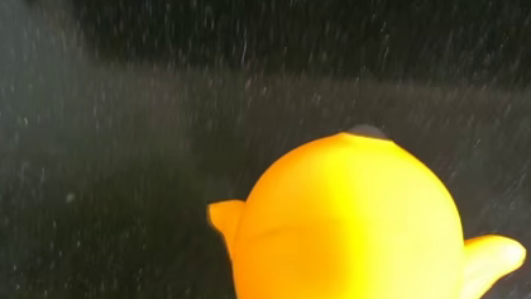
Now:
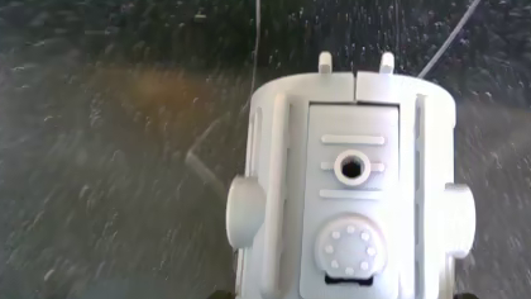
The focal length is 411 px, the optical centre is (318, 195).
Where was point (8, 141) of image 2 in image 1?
[478, 125]
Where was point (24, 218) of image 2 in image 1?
[510, 179]
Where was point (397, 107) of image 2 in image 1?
out of view
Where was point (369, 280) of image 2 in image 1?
out of view
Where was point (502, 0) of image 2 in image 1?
out of view
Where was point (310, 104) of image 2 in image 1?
out of view
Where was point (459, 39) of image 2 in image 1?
out of view
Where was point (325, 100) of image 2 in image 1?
out of view
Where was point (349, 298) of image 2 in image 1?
out of view
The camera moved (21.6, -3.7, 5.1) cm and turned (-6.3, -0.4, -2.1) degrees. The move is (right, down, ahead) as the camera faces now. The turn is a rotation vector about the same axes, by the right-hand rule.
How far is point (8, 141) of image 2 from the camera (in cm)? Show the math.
Match in image 1: (478, 125)
Lens distortion: small
Without the rotation = (478, 125) rotated by (6.3, 0.4, 2.1) degrees = (489, 83)
Parallax in x = 489 − 8 = 481 px
Pixels from centre = 489 − 318 = 171 px
Depth = (focal length × move right − pixels from centre × move ahead) / parallax = (411 × 21.6 − 171 × 5.1) / 481 = (8877.6 − 872.1) / 481 = 8005.5 / 481 = 16.6 cm
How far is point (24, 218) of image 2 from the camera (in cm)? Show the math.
Match in image 1: (510, 179)
Lens distortion: small
Without the rotation = (510, 179) rotated by (6.3, 0.4, 2.1) degrees = (517, 140)
Parallax in x = 517 − 24 = 493 px
Pixels from centre = 517 − 318 = 199 px
Depth = (focal length × move right − pixels from centre × move ahead) / parallax = (411 × 21.6 − 199 × 5.1) / 493 = (8877.6 − 1014.9) / 493 = 7862.7 / 493 = 15.9 cm
